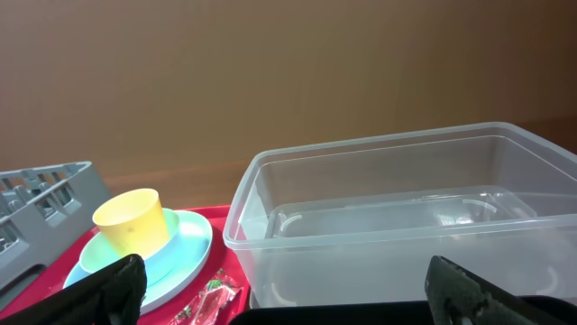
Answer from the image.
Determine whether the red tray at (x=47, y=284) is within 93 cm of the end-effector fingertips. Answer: Yes
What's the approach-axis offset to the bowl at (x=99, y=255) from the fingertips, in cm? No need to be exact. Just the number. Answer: 21
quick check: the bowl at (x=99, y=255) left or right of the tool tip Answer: left
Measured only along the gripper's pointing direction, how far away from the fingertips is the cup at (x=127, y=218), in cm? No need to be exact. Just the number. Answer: 20
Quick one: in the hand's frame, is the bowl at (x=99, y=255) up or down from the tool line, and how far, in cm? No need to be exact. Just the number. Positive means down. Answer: 19
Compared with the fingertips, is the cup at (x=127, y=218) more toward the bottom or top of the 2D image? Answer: Top
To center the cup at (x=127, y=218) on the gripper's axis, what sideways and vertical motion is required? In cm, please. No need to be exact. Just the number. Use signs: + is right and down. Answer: (-18, 13)
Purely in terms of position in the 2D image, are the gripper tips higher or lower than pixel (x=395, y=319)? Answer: Higher
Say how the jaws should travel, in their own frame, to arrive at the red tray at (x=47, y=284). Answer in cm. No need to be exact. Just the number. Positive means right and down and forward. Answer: (-32, 23, 21)
